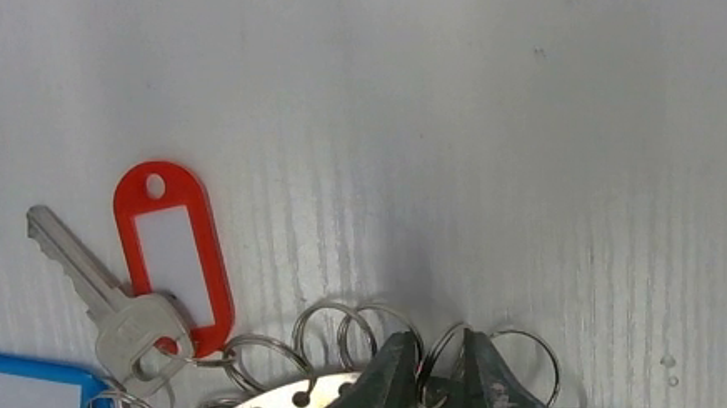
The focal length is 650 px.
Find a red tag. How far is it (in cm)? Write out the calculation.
Position in the image: (164, 218)
Opposite edges: (150, 162), (198, 355)
Span in pixels = sqrt((198 - 150)^2 + (355 - 162)^2) = 199 px
Physical span: about 4.8 cm
Distance from the camera = focal length * physical span / span in pixels = 650 * 4.8 / 199 = 15.7 cm
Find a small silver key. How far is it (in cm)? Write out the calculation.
Position in the image: (130, 322)
Opposite edges: (30, 211), (171, 375)
Span in pixels = sqrt((171 - 30)^2 + (375 - 211)^2) = 216 px
Physical span: about 5.2 cm
Distance from the camera = focal length * physical span / span in pixels = 650 * 5.2 / 216 = 15.6 cm
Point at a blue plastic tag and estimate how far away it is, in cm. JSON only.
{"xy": [30, 402], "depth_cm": 16.0}
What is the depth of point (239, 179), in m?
0.156
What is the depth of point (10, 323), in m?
0.159
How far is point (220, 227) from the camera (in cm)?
15.7
